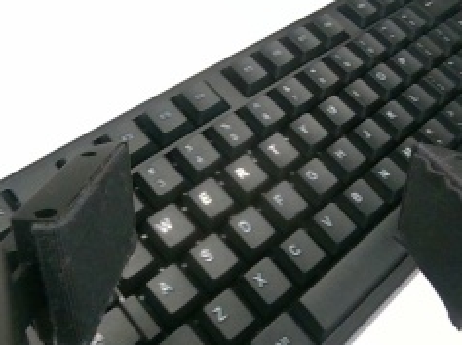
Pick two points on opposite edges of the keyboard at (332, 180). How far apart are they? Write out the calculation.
Actual size ≈ 12.9 cm
Edges: (258, 44), (393, 292)
Size in pixels = sqrt((393 - 258)^2 + (292 - 44)^2) = 282 px
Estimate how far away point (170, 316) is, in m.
0.143
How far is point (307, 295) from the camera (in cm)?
15.4
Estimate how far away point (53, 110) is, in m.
0.195
